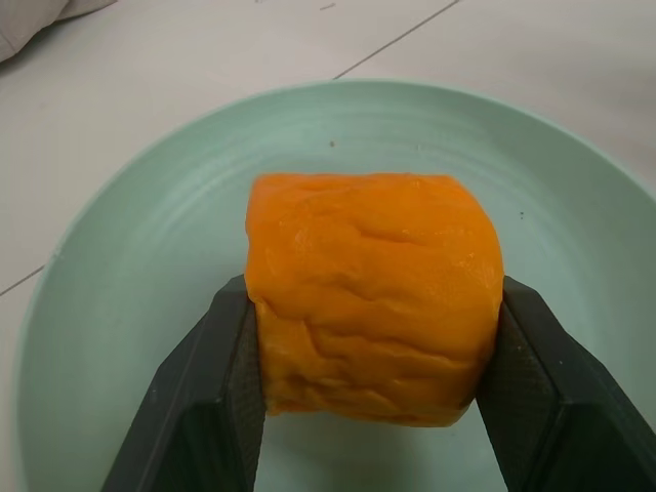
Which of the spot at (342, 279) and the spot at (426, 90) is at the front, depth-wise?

The spot at (342, 279).

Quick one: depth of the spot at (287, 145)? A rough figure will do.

17cm.

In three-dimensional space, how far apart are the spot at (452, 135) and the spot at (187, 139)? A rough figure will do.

11cm.

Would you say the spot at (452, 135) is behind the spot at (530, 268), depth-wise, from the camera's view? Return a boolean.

True

